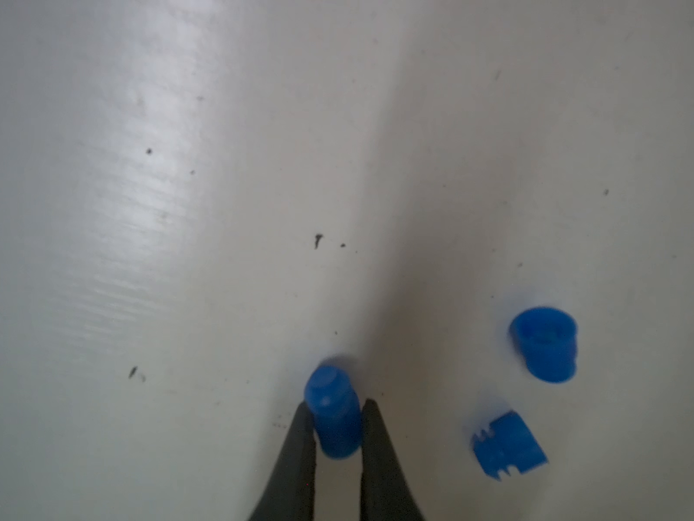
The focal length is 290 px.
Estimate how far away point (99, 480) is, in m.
0.098
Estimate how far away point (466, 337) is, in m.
0.102
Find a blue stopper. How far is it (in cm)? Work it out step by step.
Position in the image: (332, 402)
Endpoints: (313, 418), (359, 402)
Apparent size = √((359 − 313)² + (418 − 402)²) = 49 px
True size ≈ 1.4 cm
Depth = focal length × true size / apparent size = 290 × 1.4 / 49 = 8.3 cm
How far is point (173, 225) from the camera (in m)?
0.079
